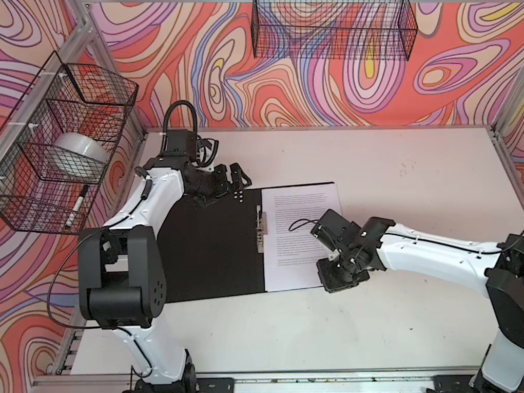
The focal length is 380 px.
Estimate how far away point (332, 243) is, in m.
0.689
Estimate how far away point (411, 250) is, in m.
0.569
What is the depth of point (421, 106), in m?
1.224
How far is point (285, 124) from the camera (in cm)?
127.1
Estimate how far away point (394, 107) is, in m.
1.224
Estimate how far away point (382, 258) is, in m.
0.608
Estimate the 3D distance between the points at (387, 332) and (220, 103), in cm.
81.1
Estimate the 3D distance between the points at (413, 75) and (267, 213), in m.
0.604
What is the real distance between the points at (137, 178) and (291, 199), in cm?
46.2
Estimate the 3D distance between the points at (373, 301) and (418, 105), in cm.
64.8
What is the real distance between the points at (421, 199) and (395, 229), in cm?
48.0
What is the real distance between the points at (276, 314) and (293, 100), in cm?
64.6
